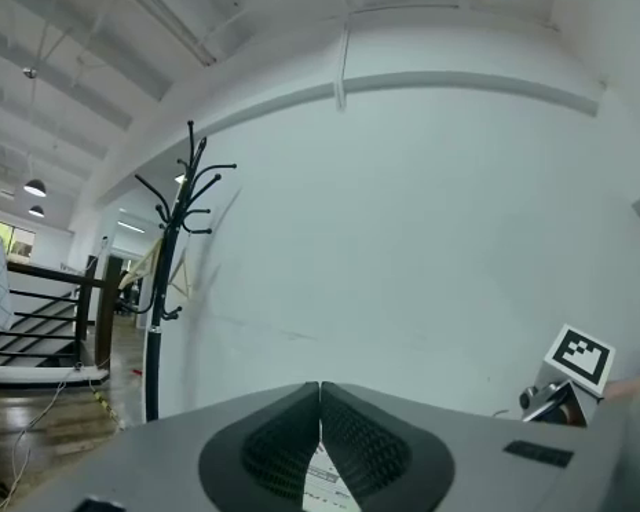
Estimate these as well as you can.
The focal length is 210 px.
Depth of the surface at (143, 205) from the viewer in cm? 318.7 centimeters
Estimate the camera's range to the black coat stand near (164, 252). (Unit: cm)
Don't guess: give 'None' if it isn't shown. 64.1 centimeters
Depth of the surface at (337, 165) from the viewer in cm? 76.7 centimeters
